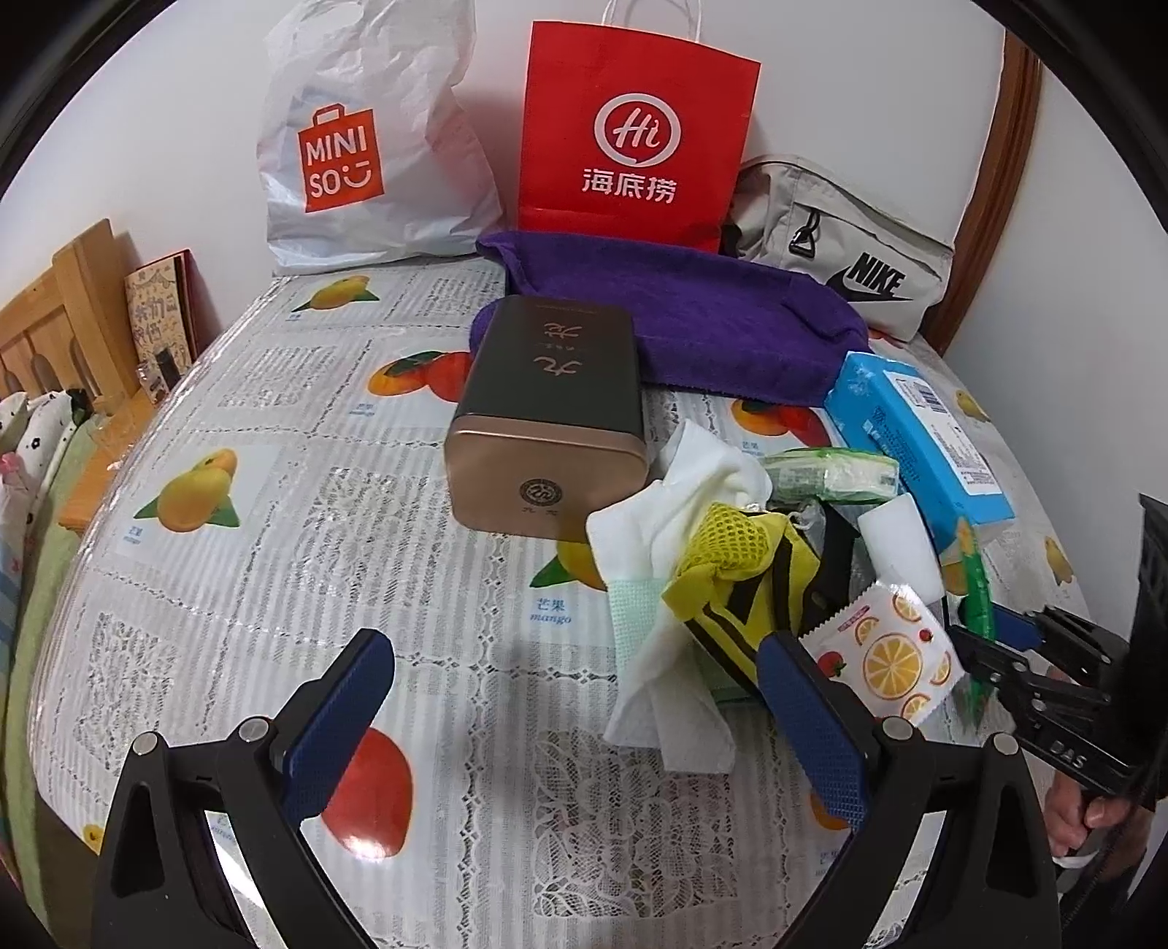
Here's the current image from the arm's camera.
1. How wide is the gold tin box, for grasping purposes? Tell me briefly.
Around 2.9 in, I'd say.
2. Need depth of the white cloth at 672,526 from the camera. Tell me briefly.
Roughly 6.8 in from the viewpoint.
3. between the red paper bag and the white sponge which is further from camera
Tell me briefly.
Farther: the red paper bag
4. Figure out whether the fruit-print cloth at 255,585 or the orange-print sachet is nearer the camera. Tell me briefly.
The orange-print sachet.
